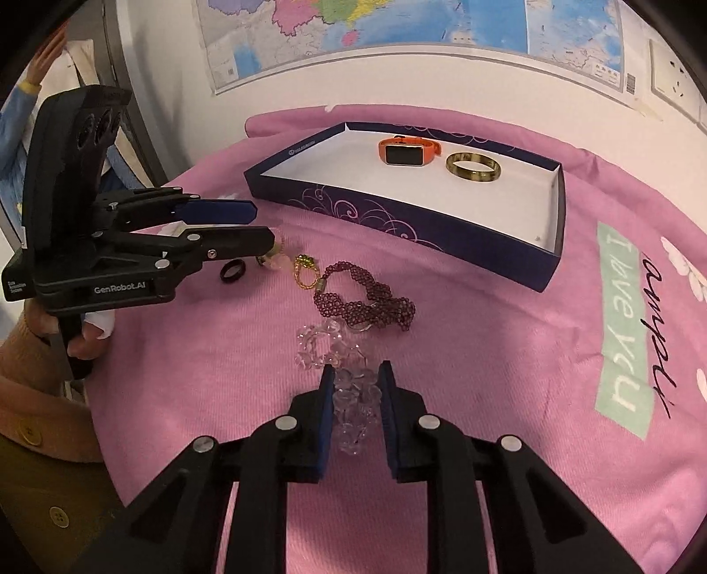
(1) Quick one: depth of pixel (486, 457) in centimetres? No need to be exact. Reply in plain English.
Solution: Approximately 6 centimetres.
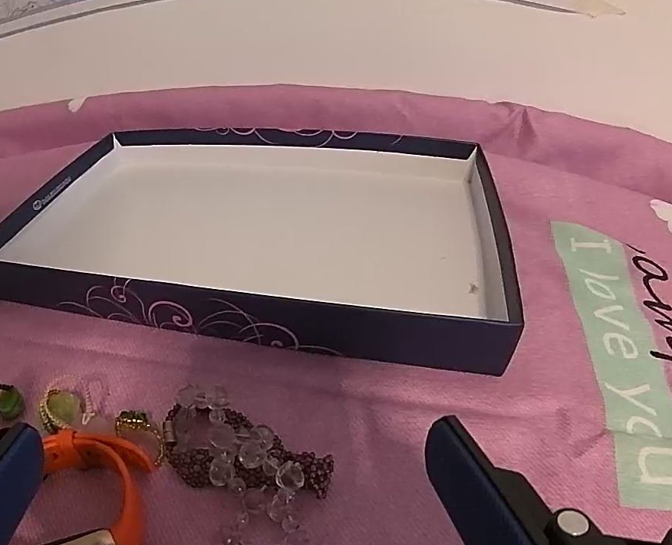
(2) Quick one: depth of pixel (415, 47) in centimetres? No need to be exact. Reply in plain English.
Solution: Approximately 37 centimetres.
